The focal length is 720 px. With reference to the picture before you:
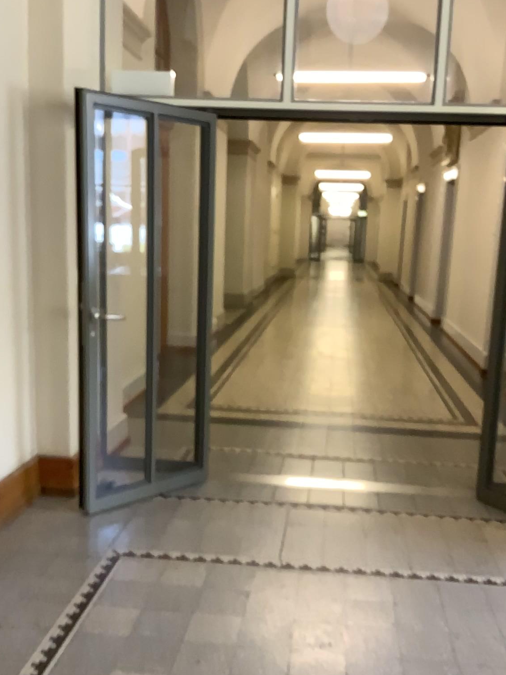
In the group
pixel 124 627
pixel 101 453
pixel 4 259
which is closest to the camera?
pixel 124 627

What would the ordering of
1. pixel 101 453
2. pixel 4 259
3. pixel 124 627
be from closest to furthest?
pixel 124 627, pixel 4 259, pixel 101 453

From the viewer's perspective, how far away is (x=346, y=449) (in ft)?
16.2

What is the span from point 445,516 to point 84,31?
3.21 metres

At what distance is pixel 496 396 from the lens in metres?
4.07

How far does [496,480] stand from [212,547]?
1.86 metres

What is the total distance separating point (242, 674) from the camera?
246 cm

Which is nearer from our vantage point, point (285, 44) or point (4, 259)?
point (4, 259)

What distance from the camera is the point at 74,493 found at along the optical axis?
3891 mm

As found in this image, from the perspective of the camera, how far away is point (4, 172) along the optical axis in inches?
141

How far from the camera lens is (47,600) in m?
2.92

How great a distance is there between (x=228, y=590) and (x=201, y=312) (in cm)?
179

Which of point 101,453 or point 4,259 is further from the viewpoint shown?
point 101,453

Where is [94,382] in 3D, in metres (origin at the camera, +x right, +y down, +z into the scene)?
(-0.79, 0.23, 3.64)

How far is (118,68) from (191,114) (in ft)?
2.75

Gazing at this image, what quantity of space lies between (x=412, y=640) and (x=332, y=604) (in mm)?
370

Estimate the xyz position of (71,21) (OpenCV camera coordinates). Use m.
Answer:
(-0.92, -1.60, 3.72)

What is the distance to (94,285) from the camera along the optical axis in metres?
3.53

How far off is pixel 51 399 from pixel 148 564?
1172mm

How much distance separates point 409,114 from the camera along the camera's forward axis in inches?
157

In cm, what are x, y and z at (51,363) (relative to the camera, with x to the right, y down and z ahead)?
(-109, 14, 395)

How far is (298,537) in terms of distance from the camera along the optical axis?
3552mm

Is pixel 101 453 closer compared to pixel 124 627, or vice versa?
pixel 124 627
